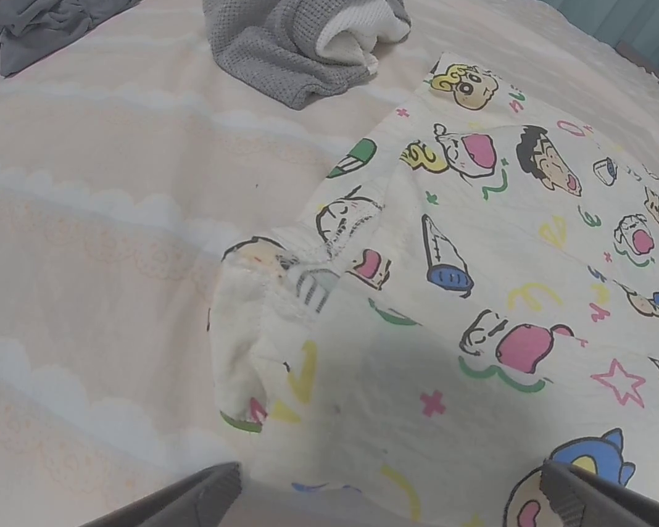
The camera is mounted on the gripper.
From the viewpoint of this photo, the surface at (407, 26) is 25.9 cm away.
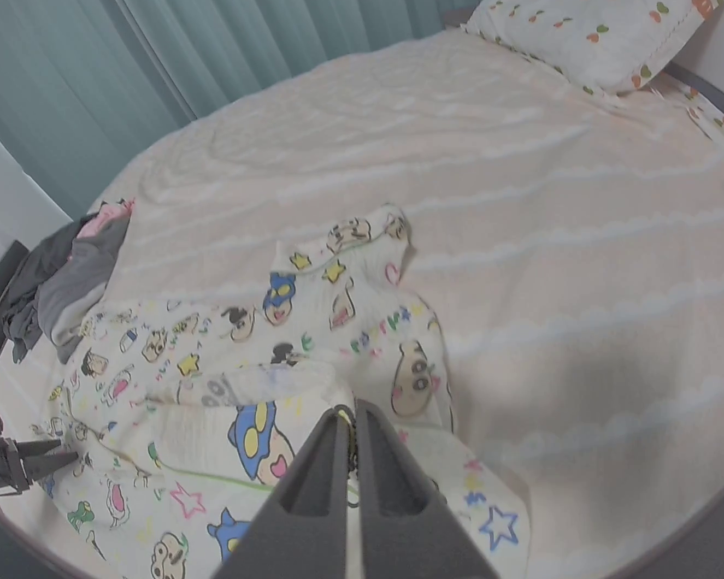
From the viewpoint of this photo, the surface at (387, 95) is 49.1 cm away.
